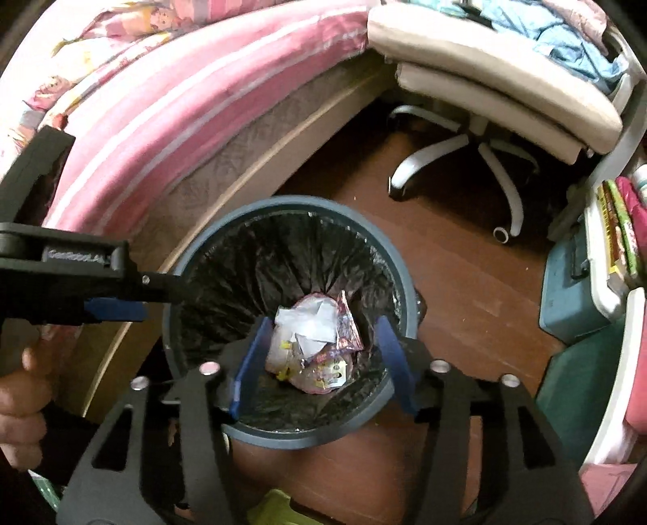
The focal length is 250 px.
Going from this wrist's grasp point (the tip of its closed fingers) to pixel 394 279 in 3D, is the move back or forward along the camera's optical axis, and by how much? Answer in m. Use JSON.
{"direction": "forward", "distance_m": 0.120}

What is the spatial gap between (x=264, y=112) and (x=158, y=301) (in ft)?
1.154

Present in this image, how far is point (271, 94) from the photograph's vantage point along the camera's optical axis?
345mm

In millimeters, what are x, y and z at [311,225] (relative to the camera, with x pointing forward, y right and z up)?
(314, -16, 43)

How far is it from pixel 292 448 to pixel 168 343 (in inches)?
6.55

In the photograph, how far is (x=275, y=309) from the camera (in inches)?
16.43

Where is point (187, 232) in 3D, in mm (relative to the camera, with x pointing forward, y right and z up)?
(352, -218, 44)

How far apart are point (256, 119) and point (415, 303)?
0.360 meters

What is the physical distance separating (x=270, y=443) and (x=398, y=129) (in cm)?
95.0

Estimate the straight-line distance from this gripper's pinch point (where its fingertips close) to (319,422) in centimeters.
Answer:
13.5

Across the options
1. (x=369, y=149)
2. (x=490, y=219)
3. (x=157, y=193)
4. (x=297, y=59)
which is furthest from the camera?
(x=369, y=149)

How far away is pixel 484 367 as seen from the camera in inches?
17.32

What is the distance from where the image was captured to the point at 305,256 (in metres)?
0.370

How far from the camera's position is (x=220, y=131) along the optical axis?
0.307 m

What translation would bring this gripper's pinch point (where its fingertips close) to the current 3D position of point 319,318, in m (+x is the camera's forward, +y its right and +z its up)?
(0.264, -0.009, -0.057)

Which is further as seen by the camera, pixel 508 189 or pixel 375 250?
pixel 508 189

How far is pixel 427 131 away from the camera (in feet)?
2.561

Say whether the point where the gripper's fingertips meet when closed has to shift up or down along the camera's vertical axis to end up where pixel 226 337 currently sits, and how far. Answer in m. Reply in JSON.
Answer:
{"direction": "down", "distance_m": 0.075}

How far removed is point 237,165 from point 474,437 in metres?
0.720

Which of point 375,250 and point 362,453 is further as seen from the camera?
point 362,453

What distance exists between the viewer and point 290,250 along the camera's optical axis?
35.6 cm

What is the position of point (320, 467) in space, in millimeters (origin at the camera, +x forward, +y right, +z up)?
(390, -9, -436)

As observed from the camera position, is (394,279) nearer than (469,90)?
Yes

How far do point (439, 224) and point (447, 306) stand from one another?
0.220m

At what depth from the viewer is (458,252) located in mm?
565

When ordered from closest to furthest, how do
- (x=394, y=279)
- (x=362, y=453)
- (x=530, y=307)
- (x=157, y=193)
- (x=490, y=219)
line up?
(x=394, y=279) < (x=157, y=193) < (x=362, y=453) < (x=530, y=307) < (x=490, y=219)

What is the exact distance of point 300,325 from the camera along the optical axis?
0.393 metres
